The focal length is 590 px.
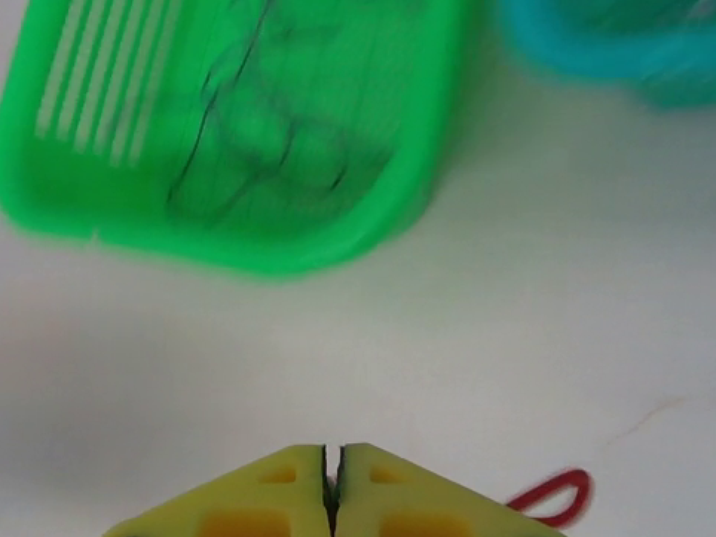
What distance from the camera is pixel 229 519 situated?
7.1cm

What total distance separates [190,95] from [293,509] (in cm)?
36.2

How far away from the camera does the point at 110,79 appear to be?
1.167ft

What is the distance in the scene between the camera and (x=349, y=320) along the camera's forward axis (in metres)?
0.307

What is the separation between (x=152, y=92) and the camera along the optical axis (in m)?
0.378

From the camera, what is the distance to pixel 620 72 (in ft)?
0.572

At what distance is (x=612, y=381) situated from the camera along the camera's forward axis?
9.83 inches

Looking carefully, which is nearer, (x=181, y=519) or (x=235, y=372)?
(x=181, y=519)

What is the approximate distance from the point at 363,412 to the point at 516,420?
74mm

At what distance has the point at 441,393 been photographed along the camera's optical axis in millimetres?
279

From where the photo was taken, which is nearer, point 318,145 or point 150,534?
point 150,534

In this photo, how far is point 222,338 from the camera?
340 millimetres

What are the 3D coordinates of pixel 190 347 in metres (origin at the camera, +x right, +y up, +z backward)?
(-0.101, -0.048, -0.348)

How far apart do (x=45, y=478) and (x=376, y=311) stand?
25.9cm

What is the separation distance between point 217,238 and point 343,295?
96mm

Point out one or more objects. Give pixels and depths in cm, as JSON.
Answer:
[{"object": "teal basket", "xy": [627, 45], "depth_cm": 17.4}, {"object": "green basket", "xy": [228, 246], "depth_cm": 22.9}]

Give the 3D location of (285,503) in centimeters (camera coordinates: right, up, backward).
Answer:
(-0.9, -2.9, -7.2)

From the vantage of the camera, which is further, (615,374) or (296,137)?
(296,137)
